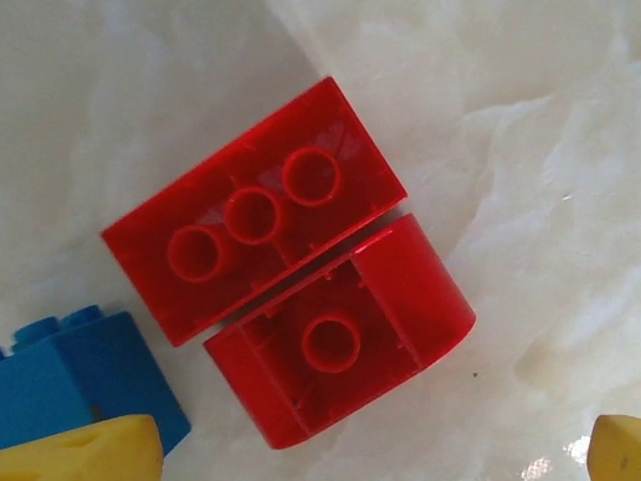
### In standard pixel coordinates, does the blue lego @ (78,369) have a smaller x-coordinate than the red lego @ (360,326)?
yes

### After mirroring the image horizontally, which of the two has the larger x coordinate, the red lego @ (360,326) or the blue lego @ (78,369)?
the blue lego

